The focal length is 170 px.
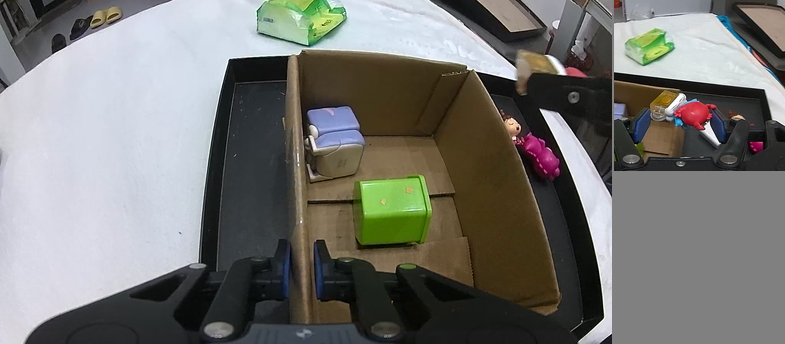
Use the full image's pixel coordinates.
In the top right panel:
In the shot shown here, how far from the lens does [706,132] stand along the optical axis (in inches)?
11.71

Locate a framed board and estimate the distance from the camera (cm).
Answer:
(771, 22), 72.5 cm

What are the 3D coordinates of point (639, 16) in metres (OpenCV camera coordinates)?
(-0.520, -0.612, 1.307)

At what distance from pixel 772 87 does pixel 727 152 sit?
15.89 inches

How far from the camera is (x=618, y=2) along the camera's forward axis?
5.665ft

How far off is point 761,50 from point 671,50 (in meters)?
0.342

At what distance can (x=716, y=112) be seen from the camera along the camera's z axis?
0.126 metres

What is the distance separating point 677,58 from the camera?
0.477 meters

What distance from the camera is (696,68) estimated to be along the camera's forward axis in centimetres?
45.8

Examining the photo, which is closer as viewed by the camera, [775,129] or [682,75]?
[775,129]

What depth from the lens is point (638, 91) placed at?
0.865ft

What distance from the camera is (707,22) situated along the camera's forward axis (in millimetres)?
652

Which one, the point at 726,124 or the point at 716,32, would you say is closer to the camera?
the point at 726,124

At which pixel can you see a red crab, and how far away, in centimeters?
[693, 113], 12.5 centimeters

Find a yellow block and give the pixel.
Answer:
(664, 100)

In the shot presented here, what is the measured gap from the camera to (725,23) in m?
0.694

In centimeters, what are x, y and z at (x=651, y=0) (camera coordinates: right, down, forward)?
(-44.1, -80.2, 137.8)

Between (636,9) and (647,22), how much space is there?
83.2 cm

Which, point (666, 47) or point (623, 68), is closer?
point (623, 68)

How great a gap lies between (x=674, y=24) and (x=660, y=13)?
104.5 centimetres
